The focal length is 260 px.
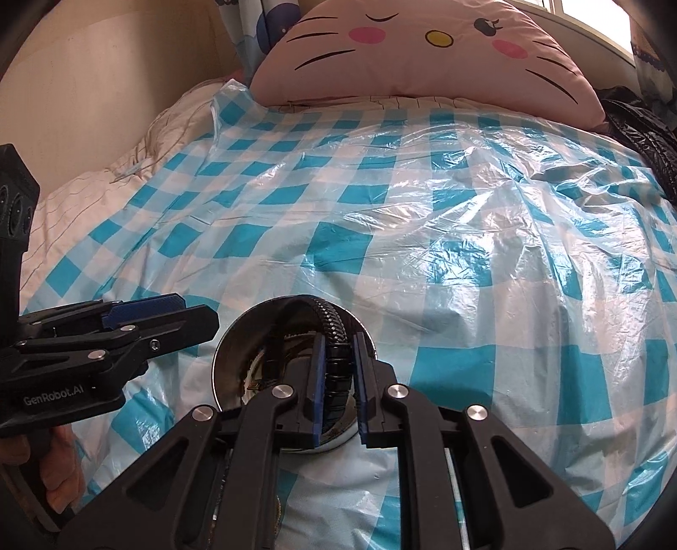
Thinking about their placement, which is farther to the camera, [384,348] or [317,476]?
[384,348]

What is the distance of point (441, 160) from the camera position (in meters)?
0.35

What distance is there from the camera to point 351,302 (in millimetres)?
207

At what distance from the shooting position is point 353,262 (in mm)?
231

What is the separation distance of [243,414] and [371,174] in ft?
1.14

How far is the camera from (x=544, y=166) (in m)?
0.32

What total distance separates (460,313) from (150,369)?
273 millimetres

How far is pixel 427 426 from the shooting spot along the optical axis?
0.06 meters

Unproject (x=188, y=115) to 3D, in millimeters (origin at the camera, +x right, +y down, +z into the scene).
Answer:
(-409, -442, 534)

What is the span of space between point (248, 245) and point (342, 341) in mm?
178

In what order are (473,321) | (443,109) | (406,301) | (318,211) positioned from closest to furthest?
(473,321), (406,301), (318,211), (443,109)

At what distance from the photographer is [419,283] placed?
0.666ft

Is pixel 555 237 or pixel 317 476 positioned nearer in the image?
pixel 317 476

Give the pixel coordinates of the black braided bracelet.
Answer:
(334, 339)

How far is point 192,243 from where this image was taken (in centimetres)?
29.1

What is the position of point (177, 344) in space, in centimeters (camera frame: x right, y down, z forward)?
(-7.2, 3.1, 9.9)

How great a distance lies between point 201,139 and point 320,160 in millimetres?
320

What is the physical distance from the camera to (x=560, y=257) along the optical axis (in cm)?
18.1
